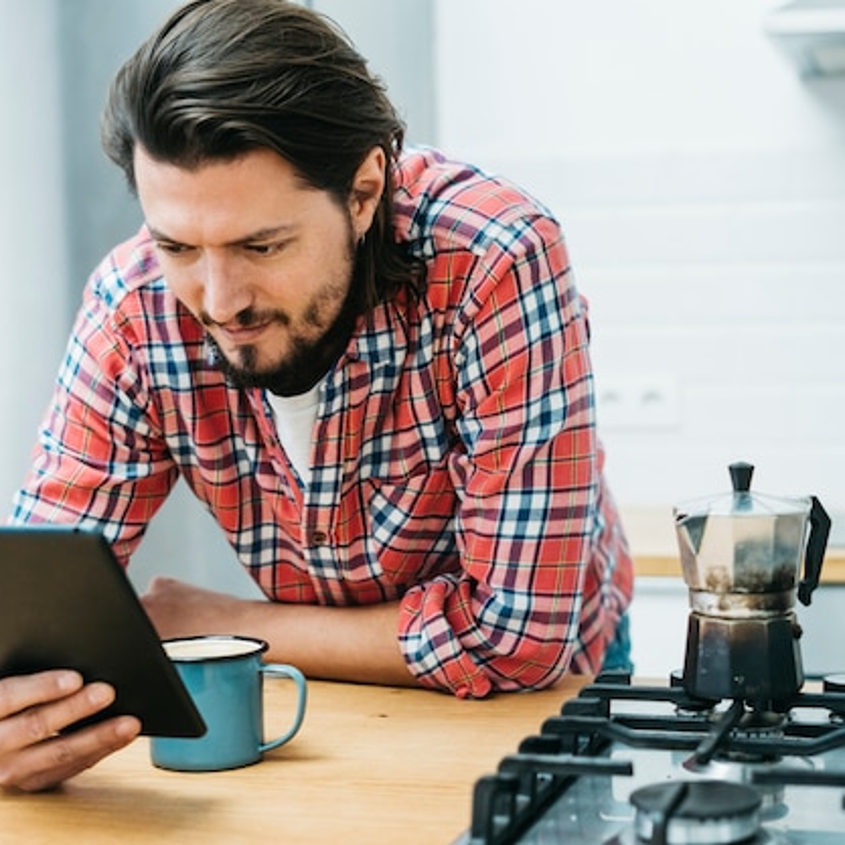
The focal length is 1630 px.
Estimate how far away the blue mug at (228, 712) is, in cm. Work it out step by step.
Endpoints: (149, 740), (293, 739)
Actual span ≈ 11.0 cm
Span in the image = √((293 - 149)² + (740 - 739)²) = 144 px
Distance from the camera = focal length × actual span / span in the image = 1630 × 11.0 / 144 = 124.5 cm
